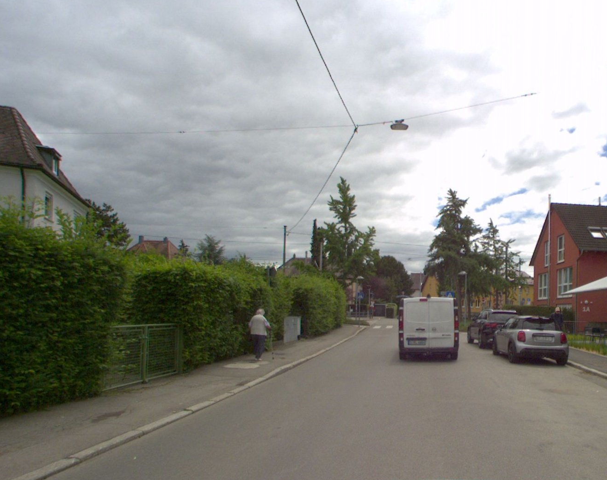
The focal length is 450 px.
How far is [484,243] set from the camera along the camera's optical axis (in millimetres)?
47703

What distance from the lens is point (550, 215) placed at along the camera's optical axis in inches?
1290

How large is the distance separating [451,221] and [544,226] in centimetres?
828

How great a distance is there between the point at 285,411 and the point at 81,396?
11.6ft

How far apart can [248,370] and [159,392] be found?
9.30ft

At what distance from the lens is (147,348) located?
38.1 ft

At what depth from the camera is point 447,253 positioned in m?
31.5

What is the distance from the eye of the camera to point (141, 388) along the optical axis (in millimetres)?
9549

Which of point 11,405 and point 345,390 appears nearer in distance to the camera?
point 11,405

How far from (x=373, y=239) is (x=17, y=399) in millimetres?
39887

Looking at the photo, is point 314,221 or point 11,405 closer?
point 11,405

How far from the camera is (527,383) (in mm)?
8137

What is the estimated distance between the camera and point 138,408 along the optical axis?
783 centimetres

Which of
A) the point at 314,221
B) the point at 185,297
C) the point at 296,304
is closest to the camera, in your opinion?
the point at 185,297

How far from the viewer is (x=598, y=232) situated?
29.0 meters

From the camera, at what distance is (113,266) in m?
8.84

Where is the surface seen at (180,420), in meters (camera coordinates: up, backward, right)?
(-2.59, -6.93, -1.71)

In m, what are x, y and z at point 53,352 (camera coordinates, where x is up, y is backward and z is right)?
(-1.72, -7.77, -3.53)

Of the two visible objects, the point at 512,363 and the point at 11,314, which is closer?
the point at 11,314

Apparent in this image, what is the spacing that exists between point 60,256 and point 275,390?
161 inches

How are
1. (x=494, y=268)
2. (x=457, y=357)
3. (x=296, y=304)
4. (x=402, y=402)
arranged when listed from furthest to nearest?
(x=494, y=268)
(x=296, y=304)
(x=457, y=357)
(x=402, y=402)

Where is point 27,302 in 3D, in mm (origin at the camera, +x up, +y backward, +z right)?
(-906, -7261, -3545)

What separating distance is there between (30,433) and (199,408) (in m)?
2.18
